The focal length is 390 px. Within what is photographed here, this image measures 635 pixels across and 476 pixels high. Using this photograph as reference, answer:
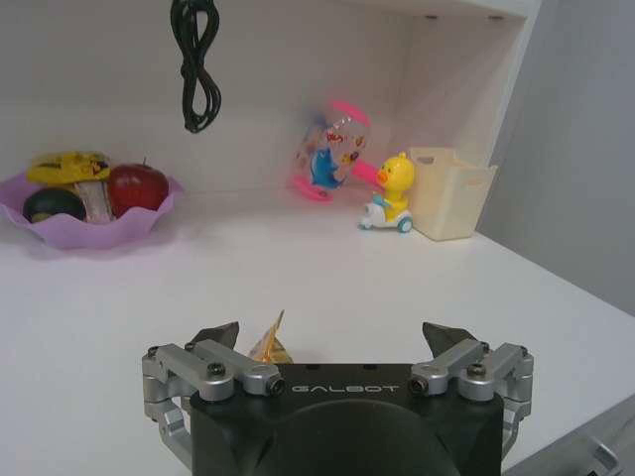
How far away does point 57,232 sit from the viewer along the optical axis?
17.41 inches

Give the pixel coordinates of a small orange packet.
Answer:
(270, 342)

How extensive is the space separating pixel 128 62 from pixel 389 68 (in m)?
0.47

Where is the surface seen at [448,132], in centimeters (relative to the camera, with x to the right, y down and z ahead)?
(24.2, -19.4, 69.1)

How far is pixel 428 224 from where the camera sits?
0.61m

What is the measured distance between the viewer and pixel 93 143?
57.7 centimetres

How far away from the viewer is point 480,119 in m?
0.63

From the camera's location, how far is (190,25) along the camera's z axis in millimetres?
364

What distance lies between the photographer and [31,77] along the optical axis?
512 mm

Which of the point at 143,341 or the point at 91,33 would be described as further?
the point at 91,33

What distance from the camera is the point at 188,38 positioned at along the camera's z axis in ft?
1.19

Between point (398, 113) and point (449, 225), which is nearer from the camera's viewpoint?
point (449, 225)

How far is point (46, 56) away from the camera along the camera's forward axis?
0.51 meters

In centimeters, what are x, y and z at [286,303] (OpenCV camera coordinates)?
(-2.9, 6.7, 41.3)

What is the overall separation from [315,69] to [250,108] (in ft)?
0.45

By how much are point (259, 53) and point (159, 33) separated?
0.504 feet

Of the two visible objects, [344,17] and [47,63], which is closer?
[47,63]

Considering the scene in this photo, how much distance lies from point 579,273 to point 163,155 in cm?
87.0
